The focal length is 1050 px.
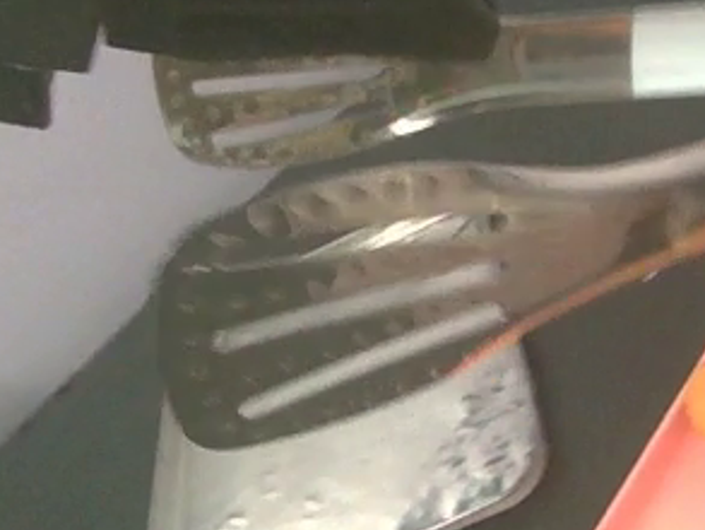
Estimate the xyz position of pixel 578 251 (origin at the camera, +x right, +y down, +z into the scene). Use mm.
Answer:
(37, -2, 168)

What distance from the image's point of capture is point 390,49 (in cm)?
22.2

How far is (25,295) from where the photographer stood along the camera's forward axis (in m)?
0.668

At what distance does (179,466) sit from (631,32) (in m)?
0.352

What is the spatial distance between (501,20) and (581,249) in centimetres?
8.3

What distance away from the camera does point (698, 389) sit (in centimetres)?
36.5

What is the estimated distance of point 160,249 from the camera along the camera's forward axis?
705 mm

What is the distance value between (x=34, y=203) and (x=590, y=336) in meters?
0.373

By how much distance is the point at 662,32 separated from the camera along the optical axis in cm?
23.2

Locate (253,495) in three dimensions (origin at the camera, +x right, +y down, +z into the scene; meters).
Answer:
(-0.043, 0.100, 0.477)

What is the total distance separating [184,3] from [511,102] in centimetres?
8.3

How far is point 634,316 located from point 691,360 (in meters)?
0.036

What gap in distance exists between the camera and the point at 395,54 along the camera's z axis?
224 millimetres

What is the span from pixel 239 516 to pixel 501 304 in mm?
328

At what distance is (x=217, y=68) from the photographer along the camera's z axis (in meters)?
0.224

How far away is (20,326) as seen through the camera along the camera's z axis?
67.5 cm

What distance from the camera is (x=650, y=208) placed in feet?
0.549

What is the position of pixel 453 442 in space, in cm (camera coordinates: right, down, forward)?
(4.1, 7.0, 43.2)
